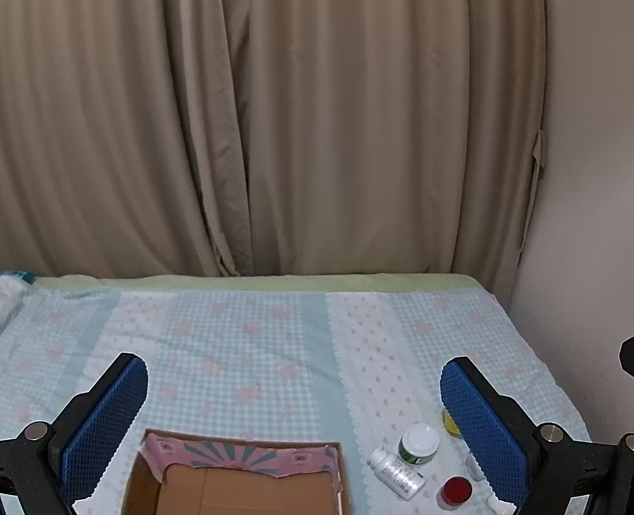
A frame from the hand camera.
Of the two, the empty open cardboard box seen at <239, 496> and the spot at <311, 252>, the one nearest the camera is the empty open cardboard box seen at <239, 496>.
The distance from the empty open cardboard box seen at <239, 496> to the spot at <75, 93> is 38.5 inches.
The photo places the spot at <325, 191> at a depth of 36.6 inches.
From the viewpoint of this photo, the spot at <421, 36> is 30.7 inches away.
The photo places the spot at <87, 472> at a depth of 2.3 inches.
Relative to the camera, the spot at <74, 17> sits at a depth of 22.2 inches.
